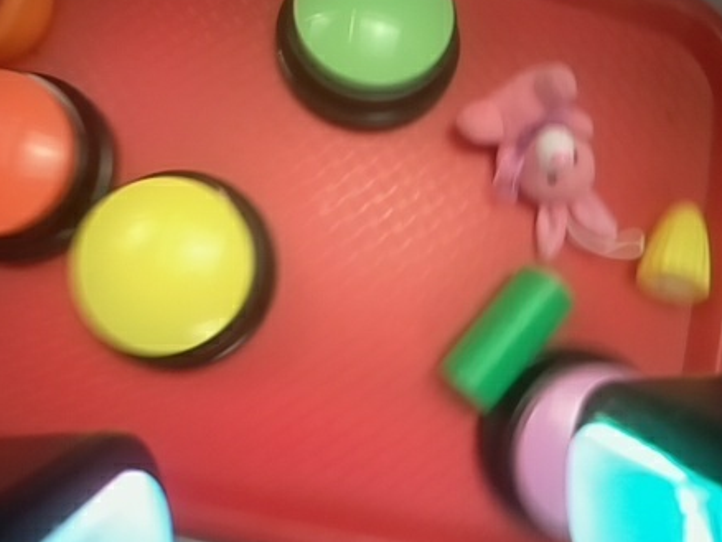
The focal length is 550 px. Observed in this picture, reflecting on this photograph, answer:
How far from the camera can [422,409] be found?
252 mm

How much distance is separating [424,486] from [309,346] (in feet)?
0.28

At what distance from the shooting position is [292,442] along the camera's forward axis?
0.806ft

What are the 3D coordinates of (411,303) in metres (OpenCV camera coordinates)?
(0.024, 0.016, 0.257)

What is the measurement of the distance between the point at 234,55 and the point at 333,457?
0.645 feet

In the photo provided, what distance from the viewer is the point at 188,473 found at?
0.791ft

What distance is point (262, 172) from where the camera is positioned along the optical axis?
0.846 ft

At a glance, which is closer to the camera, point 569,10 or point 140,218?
point 140,218

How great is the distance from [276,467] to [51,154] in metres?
0.17

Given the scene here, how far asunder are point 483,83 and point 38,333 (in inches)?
9.55

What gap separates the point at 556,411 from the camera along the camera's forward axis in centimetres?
22.3

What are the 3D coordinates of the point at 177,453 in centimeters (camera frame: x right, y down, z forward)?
(-8.2, 8.2, 24.2)

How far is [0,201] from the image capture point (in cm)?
22.1

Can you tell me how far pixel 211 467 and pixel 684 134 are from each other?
0.954 ft

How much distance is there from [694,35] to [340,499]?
0.30 metres

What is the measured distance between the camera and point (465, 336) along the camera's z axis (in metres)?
0.24

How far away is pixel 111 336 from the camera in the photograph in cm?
22.0

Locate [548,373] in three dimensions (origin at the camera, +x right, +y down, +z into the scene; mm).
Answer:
(81, 44, 233)

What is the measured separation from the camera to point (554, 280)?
0.765 feet
